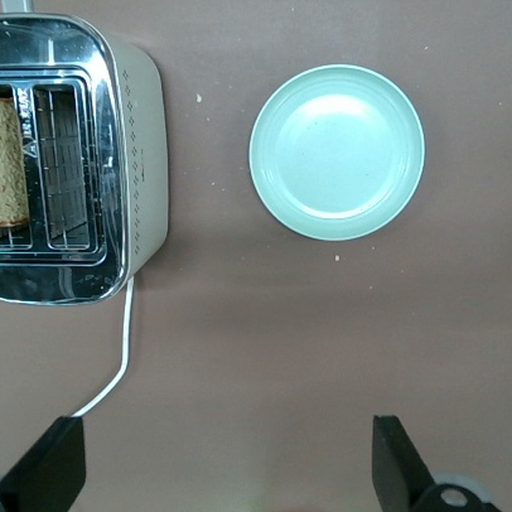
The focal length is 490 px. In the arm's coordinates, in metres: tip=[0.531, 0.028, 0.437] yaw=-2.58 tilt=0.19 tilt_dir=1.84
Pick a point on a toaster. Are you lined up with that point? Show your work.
Toaster: at (85, 90)
Where the gripper would land: (272, 197)
Offset right in the picture: about -0.147 m
Offset up in the picture: about 0.120 m
Picture right, in the arm's axes = (cos(yaw), sin(yaw)) = (cos(-2.58), sin(-2.58)) = (-0.846, -0.533)
Picture up, in the arm's axes = (-sin(yaw), cos(yaw)) = (0.533, -0.846)
Move = offset right * picture right + offset up * picture up = -0.147 * (-0.846, -0.533) + 0.120 * (0.533, -0.846) = (0.188, -0.023) m
Goal = tip + move = (0.531, 0.028) + (0.188, -0.023) = (0.719, 0.005) m
Length of the move = sqrt(0.188^2 + (-0.023)^2) = 0.189 m
Lined up (within 0.02 m)? 0.189 >= 0.02, so no
